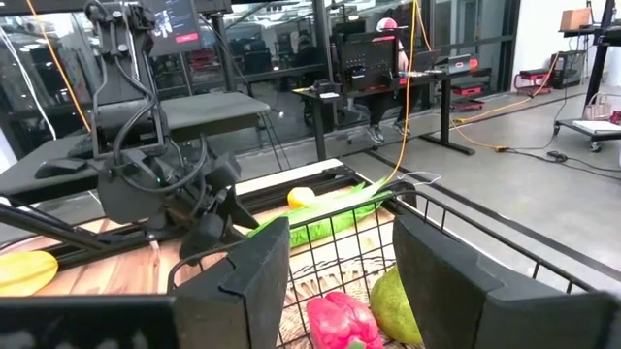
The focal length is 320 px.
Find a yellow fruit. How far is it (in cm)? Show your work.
Location: (301, 198)
Endpoints: (288, 200), (312, 192)
Size in the image = √((312 − 288)² + (200 − 192)²) = 25 px
True size ≈ 4.8 cm
Distance from the camera = focal length × true size / size in the image = 320 × 4.8 / 25 = 61.4 cm
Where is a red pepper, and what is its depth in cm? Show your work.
Location: (343, 325)
Endpoints: (309, 320), (375, 320)
Size in the image = 375 − 309 = 66 px
True size ≈ 6.4 cm
Distance from the camera = focal length × true size / size in the image = 320 × 6.4 / 66 = 31.0 cm
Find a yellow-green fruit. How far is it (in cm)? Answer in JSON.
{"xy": [389, 301], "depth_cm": 31.6}
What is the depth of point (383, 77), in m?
2.290
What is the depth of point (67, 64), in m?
2.797
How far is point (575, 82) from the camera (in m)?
4.049
